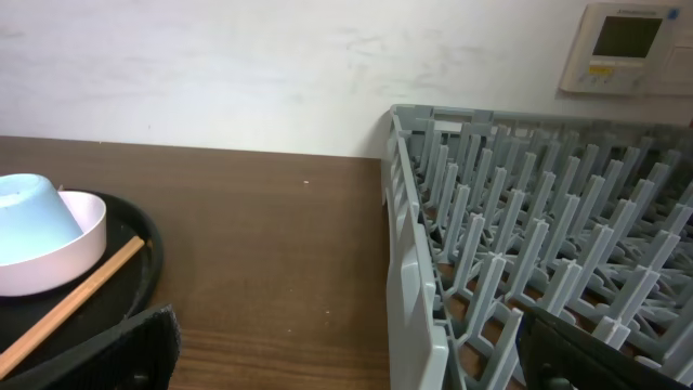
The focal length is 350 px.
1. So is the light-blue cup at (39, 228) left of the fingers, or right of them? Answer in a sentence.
To reach the light-blue cup at (39, 228), the hand has to go left.
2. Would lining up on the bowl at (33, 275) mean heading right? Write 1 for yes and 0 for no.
0
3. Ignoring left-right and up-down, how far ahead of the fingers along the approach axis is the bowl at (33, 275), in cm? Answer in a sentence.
Measured along the approach axis, the fingertips are short of the bowl at (33, 275) by 16.7 centimeters.
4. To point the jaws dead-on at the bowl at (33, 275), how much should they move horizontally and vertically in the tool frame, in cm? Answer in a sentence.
The alignment correction needed for the bowl at (33, 275) in gripper coordinates is 26.6 centimeters left and 11.6 centimeters down.
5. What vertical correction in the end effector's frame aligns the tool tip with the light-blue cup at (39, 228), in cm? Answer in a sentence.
For the arm to point straight at the light-blue cup at (39, 228), its up/down shift in the gripper's frame is 8.2 centimeters down.
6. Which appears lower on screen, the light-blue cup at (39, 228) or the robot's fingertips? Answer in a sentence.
The robot's fingertips are lower in the camera image.
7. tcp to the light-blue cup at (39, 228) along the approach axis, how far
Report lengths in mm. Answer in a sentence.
The approach depth from the fingertips to the light-blue cup at (39, 228) is about 190 millimeters.
